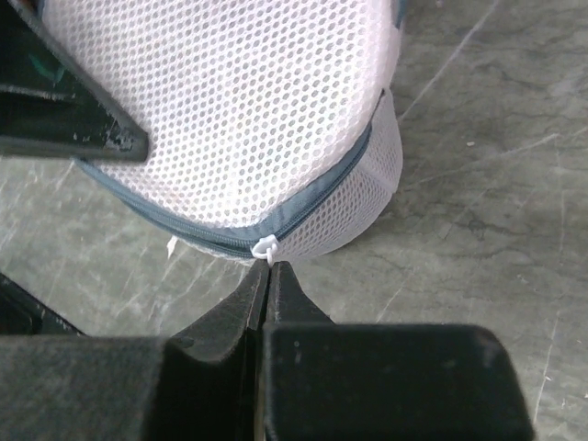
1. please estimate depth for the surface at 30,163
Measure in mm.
482 mm
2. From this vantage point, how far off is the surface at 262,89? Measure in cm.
15.5 cm
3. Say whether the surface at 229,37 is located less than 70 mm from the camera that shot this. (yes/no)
No
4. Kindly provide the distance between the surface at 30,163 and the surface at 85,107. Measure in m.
0.387 m
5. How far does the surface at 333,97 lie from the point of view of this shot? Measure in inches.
5.6 in
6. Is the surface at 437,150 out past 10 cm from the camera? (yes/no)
Yes
